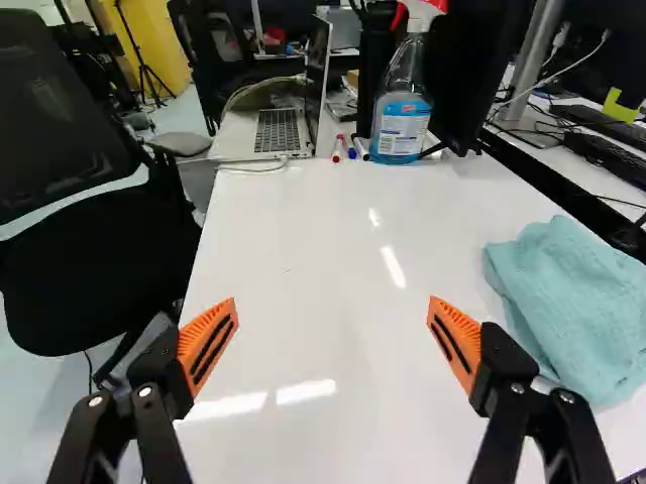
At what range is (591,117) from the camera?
0.654 metres

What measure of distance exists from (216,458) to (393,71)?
0.575 m

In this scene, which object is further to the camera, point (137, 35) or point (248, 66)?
point (137, 35)

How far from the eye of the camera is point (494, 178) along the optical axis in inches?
18.69

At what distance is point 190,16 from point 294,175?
3.551ft

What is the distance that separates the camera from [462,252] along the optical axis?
33.3cm

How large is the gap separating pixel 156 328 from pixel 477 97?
1.338 m

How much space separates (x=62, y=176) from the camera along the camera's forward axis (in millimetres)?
617

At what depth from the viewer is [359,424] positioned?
0.195 metres

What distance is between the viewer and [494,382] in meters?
0.108

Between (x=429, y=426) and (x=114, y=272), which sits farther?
(x=114, y=272)

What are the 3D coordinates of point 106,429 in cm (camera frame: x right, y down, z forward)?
(-9.6, 7.6, 10.0)

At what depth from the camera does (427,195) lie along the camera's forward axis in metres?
0.433

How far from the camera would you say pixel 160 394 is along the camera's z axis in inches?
4.13

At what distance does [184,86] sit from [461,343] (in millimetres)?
5117

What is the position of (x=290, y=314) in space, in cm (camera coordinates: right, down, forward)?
(-4.4, 6.8, 26.4)

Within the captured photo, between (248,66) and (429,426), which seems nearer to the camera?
(429,426)

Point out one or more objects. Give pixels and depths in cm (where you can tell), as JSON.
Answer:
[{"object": "spray bottle", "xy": [402, 125], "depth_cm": 45.6}, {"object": "black cylinder", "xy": [374, 76]}, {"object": "open laptop", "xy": [277, 131], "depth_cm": 59.4}, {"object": "green towel", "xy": [575, 303], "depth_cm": 23.2}]
